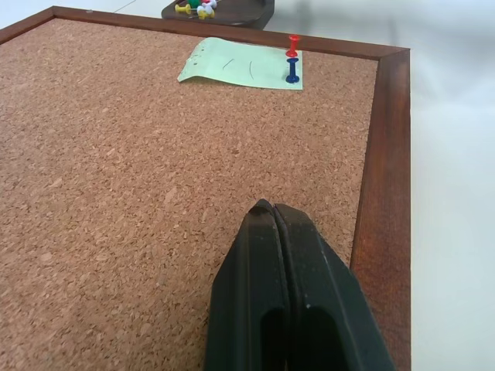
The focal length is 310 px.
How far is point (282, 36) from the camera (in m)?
0.211
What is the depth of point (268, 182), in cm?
12.2
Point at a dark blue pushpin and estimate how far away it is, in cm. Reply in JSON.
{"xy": [291, 79], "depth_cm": 17.3}
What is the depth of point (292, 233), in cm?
7.7
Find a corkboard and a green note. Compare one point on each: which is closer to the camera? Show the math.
Corkboard: pixel (134, 170), depth ~ 12.7 cm
Green note: pixel (237, 63), depth ~ 18.7 cm
Depths: 12.7 < 18.7
Closer to the camera: corkboard
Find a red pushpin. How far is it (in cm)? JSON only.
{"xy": [291, 53], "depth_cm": 19.0}
